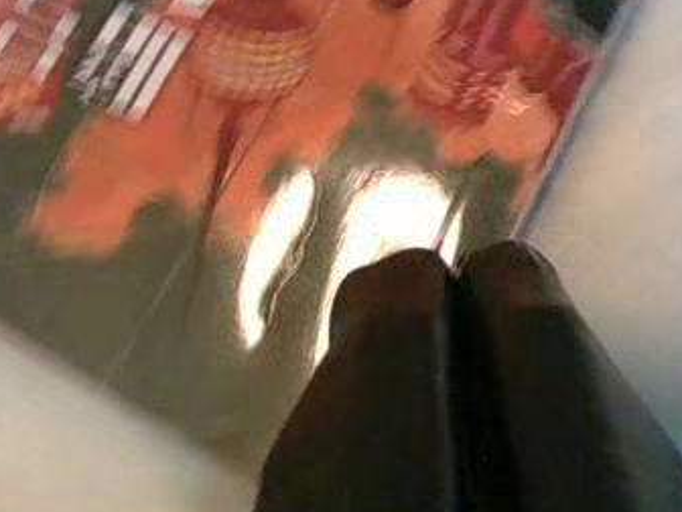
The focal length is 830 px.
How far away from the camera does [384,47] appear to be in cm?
12.1

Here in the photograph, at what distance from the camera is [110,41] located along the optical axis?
0.434 ft

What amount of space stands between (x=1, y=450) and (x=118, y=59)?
60 mm

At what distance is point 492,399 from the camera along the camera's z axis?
0.07 metres

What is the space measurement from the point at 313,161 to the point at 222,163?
0.043 feet

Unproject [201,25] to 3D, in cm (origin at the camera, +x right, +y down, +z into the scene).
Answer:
(-2.2, -3.6, 13.0)

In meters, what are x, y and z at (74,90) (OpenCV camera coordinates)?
(-0.041, -0.025, 0.129)

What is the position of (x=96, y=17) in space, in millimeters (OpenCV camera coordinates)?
(-39, -38, 133)

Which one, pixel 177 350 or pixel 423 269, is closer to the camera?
pixel 423 269

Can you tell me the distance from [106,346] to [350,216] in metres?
0.04

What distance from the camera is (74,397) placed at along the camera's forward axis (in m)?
0.12

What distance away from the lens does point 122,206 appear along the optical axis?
0.12m

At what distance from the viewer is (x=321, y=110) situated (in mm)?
123

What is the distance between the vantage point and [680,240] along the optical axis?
4.25 inches

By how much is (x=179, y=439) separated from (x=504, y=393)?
56mm

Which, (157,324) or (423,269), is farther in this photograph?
(157,324)

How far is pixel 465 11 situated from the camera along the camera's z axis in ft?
0.38

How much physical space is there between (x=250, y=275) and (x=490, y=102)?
0.131 feet

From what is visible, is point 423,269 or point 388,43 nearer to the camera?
point 423,269

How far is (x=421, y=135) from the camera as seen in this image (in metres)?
0.12

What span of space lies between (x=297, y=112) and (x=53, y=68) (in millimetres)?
39
